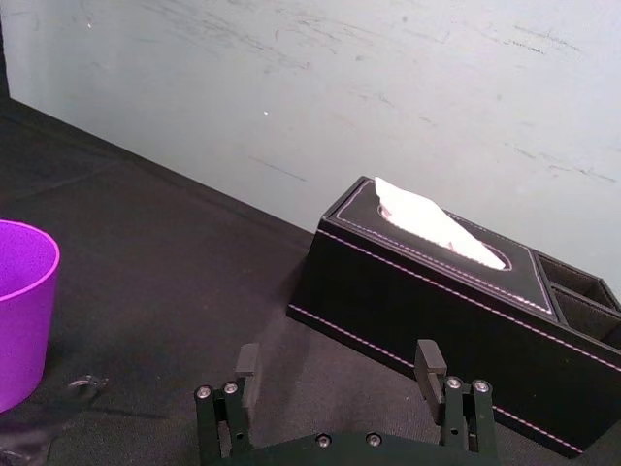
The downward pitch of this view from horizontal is 28°.
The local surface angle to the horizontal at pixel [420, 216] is 35°.
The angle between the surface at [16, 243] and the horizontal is 86°.
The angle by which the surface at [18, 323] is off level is 82°.
